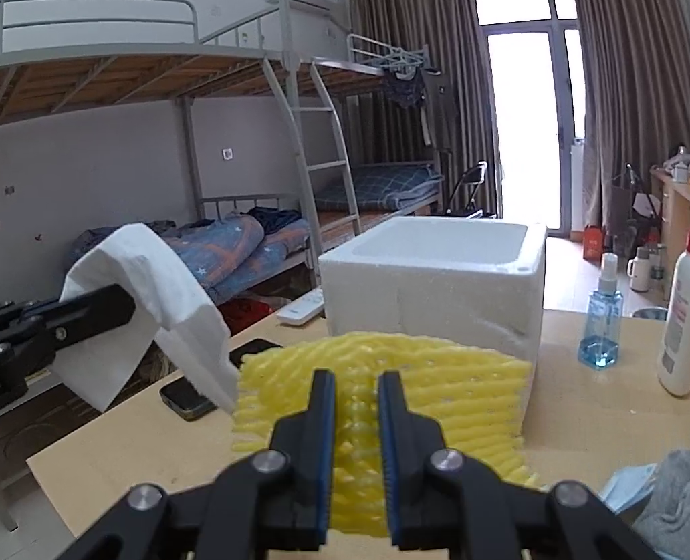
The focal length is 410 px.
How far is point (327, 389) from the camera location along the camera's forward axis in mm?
106

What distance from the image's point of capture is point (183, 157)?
2511 mm

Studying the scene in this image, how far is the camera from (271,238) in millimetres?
1920

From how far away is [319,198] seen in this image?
337.7cm

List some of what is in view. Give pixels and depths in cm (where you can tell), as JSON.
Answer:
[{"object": "grey sock", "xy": [683, 510]}, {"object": "yellow foam fruit net", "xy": [422, 377]}, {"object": "blue face mask", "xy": [623, 484], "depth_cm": 21.4}, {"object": "lotion pump bottle", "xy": [686, 317], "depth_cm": 28.8}, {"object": "blue spray bottle", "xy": [600, 317], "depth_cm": 37.9}, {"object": "white foam box", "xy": [436, 276], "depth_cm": 28.9}]

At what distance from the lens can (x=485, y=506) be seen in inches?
2.33

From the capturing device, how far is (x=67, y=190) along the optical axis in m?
1.871

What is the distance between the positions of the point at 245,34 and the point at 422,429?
3.311 metres

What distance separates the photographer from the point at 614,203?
264.6cm

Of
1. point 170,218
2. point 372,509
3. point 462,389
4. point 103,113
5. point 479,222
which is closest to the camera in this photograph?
point 372,509

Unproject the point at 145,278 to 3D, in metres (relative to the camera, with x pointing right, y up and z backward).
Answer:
(-0.079, 0.001, -0.149)

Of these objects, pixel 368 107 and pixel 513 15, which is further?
pixel 368 107

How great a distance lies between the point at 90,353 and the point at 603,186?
11.769ft

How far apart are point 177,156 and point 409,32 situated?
8.193 feet

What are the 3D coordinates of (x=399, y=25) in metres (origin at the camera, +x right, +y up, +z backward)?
(0.517, 2.487, -3.422)

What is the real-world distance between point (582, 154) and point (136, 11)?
3.697 metres

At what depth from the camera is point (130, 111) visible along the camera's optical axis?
212.5 centimetres

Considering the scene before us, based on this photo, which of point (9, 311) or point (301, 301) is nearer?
point (9, 311)
